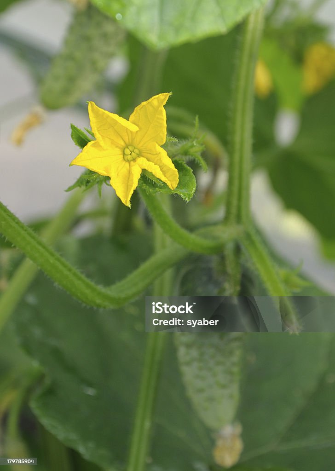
The width of the yellow cucumber flower at (129, 147) is 4 cm.
The young cucumber fruit at (214, 386) appears at a camera distance of 37 cm.
The distance between the lens and the yellow cucumber flower at (129, 147) is 28 cm.
In the real scene, the yellow cucumber flower at (129, 147) and the young cucumber fruit at (214, 386) are separated by 13 cm, point to point.
